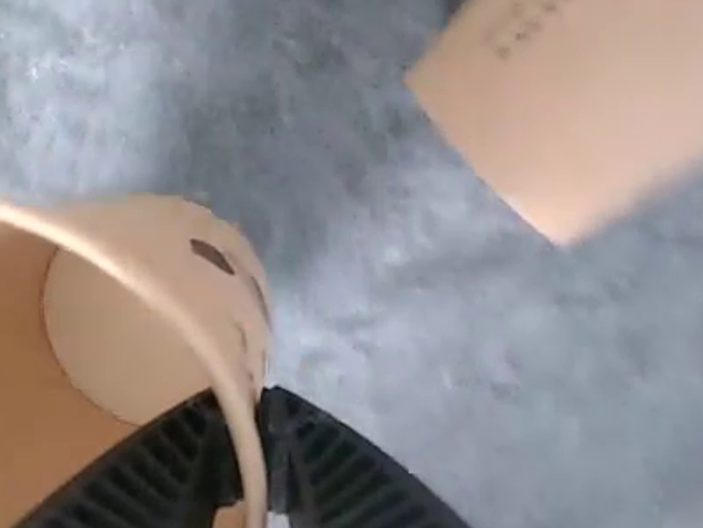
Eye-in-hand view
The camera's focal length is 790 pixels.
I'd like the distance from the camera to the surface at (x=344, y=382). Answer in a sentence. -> The surface at (x=344, y=382) appears at a camera distance of 21.7 cm.
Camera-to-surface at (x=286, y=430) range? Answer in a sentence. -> From the viewpoint of this photo, the surface at (x=286, y=430) is 11.9 cm away.
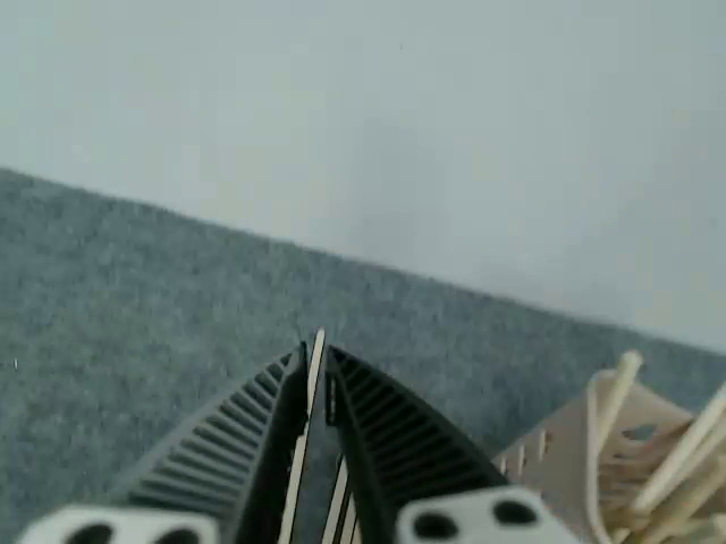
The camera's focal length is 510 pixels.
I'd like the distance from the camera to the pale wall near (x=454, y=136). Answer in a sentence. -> The pale wall near (x=454, y=136) appears at a camera distance of 36.3 cm.
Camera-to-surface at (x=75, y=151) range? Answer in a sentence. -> From the viewpoint of this photo, the surface at (x=75, y=151) is 38.7 cm away.
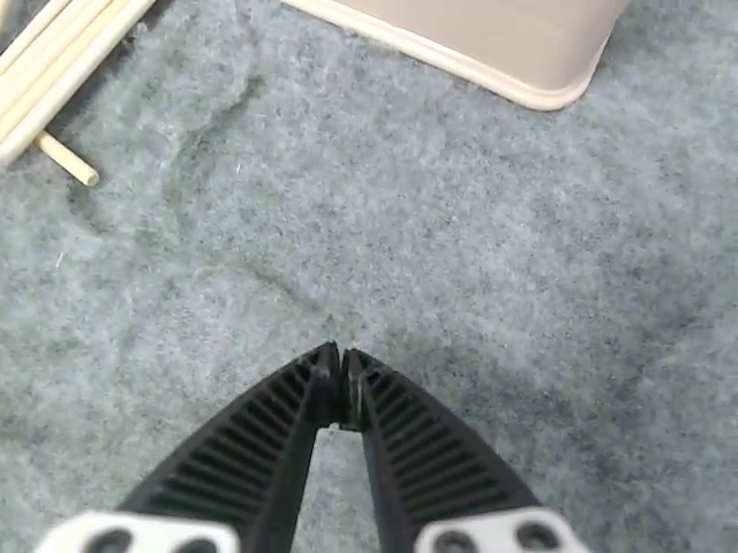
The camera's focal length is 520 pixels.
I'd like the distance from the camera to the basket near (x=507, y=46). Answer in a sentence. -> The basket near (x=507, y=46) appears at a camera distance of 16.4 cm.
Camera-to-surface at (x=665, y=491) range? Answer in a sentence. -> From the viewpoint of this photo, the surface at (x=665, y=491) is 15.0 cm away.
